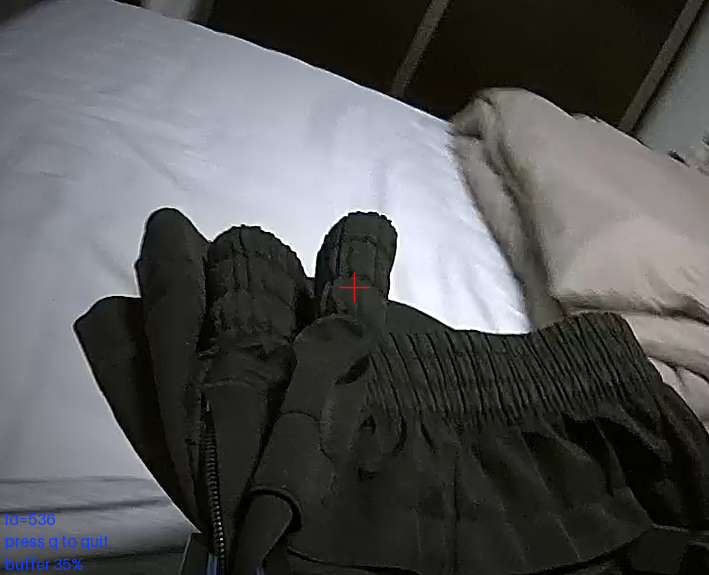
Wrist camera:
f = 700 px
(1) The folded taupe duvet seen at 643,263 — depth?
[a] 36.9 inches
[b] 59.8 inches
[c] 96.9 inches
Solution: [a]
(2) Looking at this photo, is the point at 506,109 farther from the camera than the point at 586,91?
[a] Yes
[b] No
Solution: [b]
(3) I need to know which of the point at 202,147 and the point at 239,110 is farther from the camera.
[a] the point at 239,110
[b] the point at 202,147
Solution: [a]
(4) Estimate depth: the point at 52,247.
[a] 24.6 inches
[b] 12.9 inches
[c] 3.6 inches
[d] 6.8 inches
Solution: [a]
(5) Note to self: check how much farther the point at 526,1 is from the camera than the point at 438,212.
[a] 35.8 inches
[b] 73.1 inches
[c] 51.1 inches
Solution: [c]
